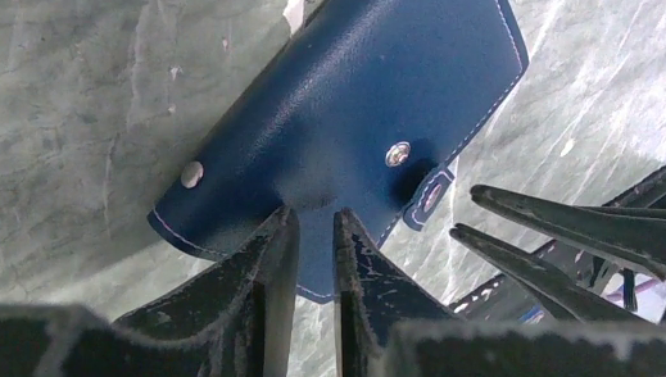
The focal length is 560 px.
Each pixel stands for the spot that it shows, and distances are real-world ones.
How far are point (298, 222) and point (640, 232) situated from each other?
0.090m

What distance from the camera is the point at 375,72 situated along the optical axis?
0.142 m

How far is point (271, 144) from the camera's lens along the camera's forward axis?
5.34 inches

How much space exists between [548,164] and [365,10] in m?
0.180

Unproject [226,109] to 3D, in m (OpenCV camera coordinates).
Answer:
(-0.026, -0.020, 0.137)

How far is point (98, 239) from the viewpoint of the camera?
13.3cm

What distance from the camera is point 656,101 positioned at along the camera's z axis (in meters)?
0.331

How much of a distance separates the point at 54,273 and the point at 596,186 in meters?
0.309

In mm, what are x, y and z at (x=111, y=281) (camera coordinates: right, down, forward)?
(-56, 24, 143)

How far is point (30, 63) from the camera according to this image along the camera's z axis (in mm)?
103

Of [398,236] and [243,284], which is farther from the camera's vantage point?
[398,236]

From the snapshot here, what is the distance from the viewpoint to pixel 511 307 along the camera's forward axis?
349 millimetres

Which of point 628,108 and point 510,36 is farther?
point 628,108

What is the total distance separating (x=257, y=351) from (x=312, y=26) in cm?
8.0

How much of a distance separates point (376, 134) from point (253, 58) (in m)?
0.042

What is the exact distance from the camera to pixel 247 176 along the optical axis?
13.6cm

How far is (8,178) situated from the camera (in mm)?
112

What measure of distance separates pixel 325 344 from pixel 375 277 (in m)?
0.142

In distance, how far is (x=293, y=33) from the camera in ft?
0.449

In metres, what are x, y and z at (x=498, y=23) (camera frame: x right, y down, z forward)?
(0.048, -0.048, 0.158)

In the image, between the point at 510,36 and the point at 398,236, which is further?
the point at 398,236

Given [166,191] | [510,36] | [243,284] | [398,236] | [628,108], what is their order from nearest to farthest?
[243,284] < [166,191] < [510,36] < [398,236] < [628,108]

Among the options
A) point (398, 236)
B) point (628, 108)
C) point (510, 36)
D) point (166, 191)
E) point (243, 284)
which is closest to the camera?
point (243, 284)
